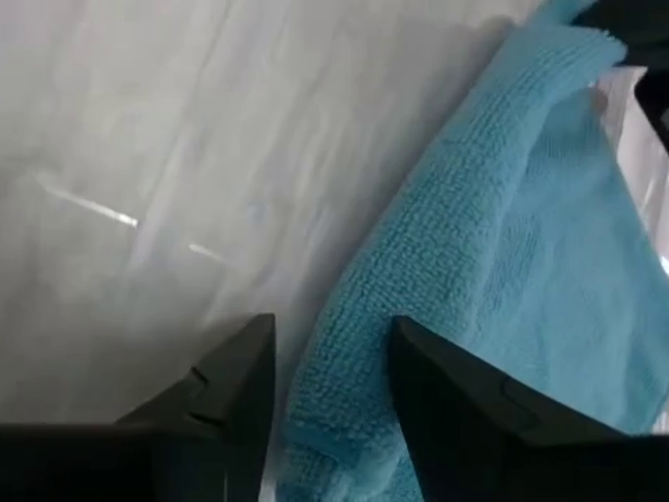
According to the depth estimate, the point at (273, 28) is 0.112 m from the camera.
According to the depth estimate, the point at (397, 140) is 0.141 m from the camera.
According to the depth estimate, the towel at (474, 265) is 0.122 m from the camera.
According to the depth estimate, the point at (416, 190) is 0.125 m from the camera.
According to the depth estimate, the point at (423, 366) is 0.085 m from the camera.
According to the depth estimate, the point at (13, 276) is 0.075 m from the camera.
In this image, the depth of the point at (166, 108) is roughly 0.093 m.
